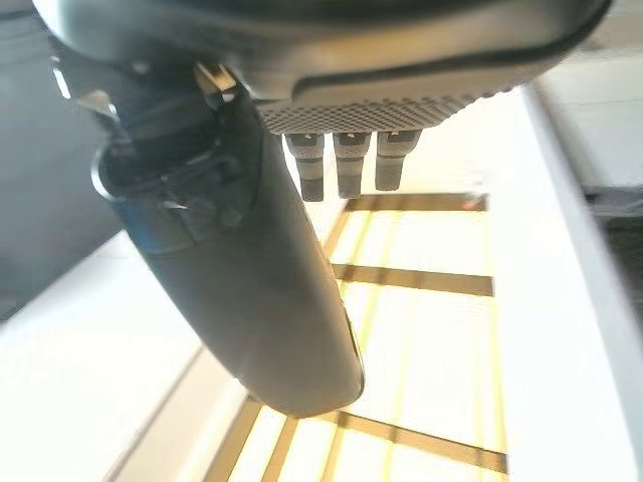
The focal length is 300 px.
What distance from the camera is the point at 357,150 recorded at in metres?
0.14

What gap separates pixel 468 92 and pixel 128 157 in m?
0.07

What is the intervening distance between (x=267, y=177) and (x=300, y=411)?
6.8cm

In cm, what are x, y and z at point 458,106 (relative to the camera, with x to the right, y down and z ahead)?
(3.3, -3.5, 7.4)

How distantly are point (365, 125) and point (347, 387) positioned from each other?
7.7cm

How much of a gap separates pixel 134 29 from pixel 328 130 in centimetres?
5.5

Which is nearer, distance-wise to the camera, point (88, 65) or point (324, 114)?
point (88, 65)

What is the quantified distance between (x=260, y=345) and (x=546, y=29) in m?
0.08

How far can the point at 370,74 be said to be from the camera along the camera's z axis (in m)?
0.06

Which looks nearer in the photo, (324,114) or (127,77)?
(127,77)

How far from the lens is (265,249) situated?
0.06 m

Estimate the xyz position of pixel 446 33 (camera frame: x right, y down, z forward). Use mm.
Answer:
(21, -36, 51)

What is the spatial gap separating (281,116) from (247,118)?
0.03m

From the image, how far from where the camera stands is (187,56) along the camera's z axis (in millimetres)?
48

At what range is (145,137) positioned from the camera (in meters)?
0.05

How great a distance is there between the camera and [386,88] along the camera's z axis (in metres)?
0.06

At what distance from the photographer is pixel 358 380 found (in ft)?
0.30

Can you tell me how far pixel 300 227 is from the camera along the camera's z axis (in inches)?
2.67

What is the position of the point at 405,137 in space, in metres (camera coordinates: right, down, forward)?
(0.035, -0.047, 0.125)

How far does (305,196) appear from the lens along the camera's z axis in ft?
0.57

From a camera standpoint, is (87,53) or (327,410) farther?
(327,410)
